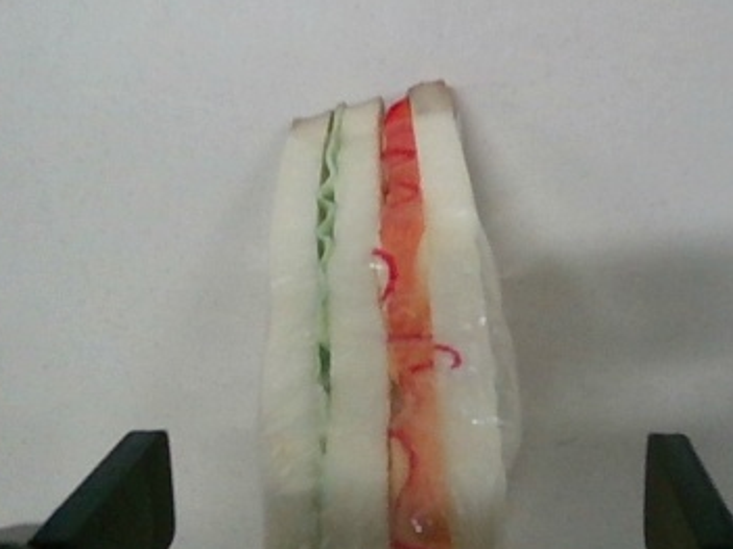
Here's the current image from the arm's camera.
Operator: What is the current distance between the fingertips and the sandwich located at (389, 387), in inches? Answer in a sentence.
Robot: The gap from the gripper tips to the sandwich located at (389, 387) is around 0.5 in.
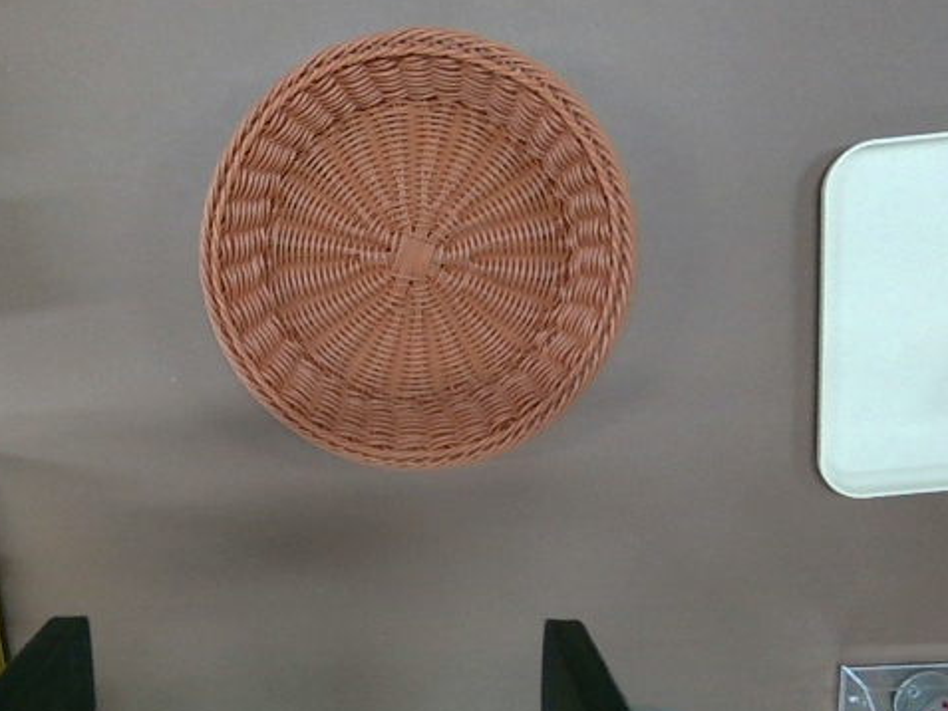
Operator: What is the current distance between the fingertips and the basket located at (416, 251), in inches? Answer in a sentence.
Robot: The gap from the gripper tips to the basket located at (416, 251) is around 16.7 in.
